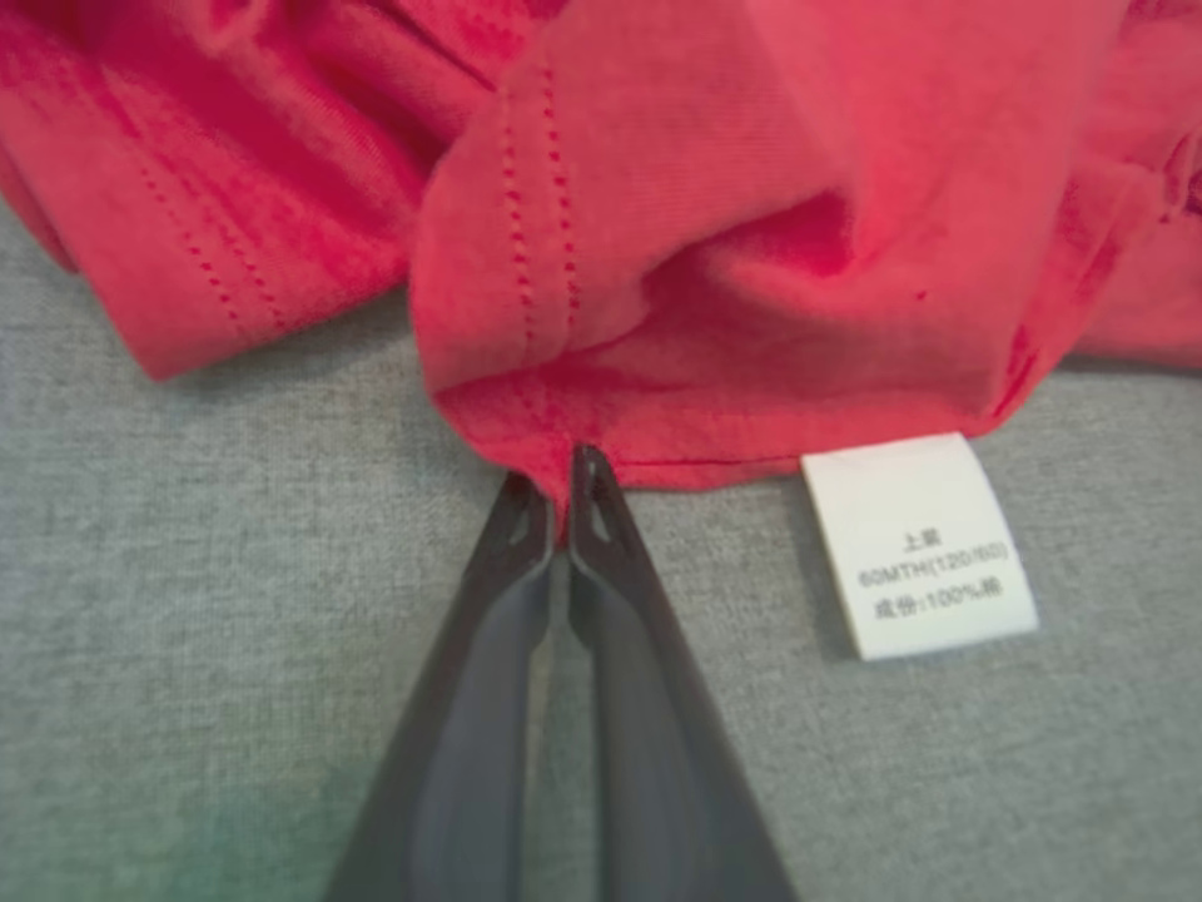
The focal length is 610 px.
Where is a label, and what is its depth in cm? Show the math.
Position in the image: (927, 568)
Opposite edges: (891, 442), (951, 647)
Size in the image = sqrt((951 - 891)^2 + (647 - 442)^2) = 214 px
Actual size: about 3.2 cm
Depth = focal length * actual size / size in the image = 610 * 3.2 / 214 = 9.1 cm
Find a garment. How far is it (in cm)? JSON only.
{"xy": [760, 223], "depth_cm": 7.8}
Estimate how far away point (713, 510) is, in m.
0.10
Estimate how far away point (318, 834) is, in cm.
7.1
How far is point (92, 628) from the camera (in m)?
0.07
